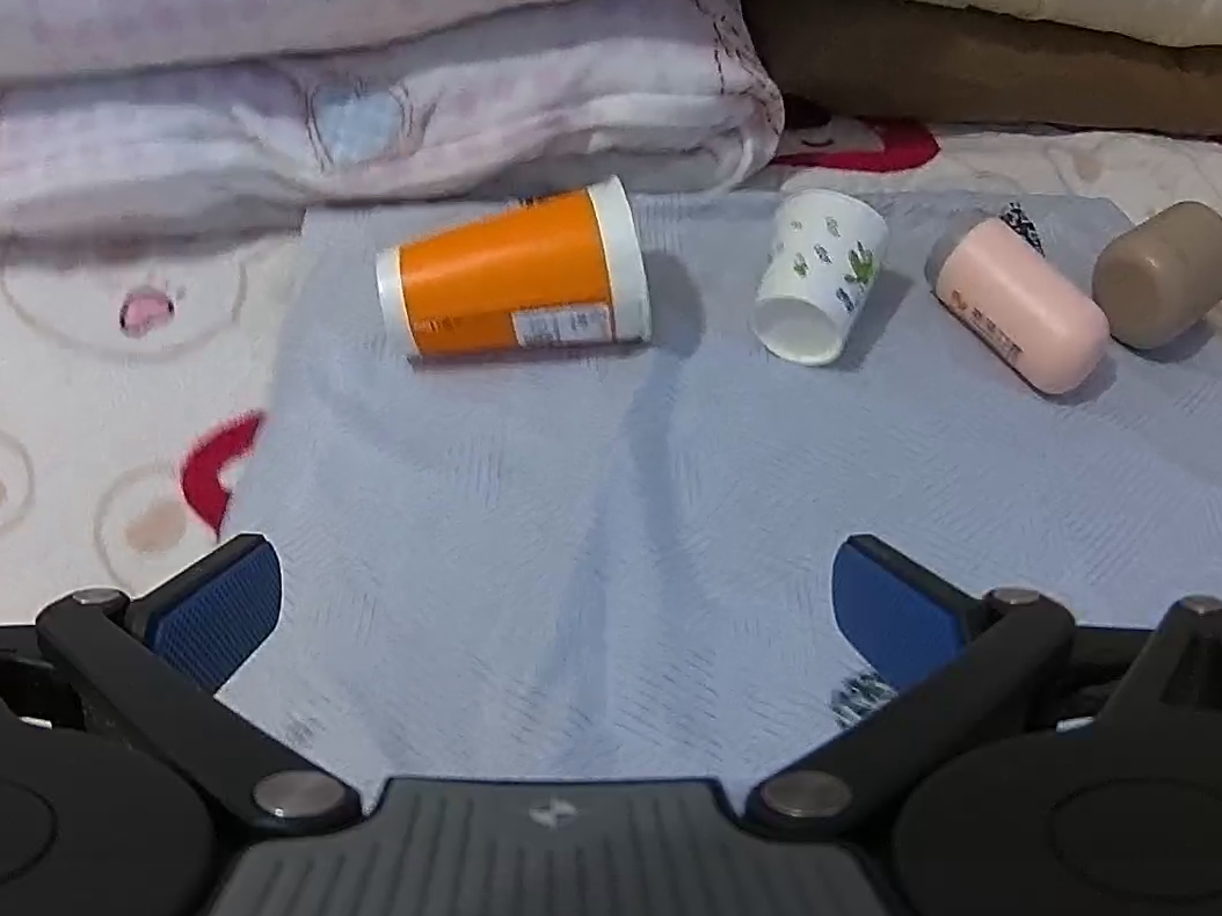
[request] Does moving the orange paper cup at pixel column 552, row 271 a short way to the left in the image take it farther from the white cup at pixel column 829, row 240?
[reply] yes
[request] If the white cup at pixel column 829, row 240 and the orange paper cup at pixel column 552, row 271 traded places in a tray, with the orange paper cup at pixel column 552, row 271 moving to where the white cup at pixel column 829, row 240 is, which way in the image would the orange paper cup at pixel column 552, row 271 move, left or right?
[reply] right
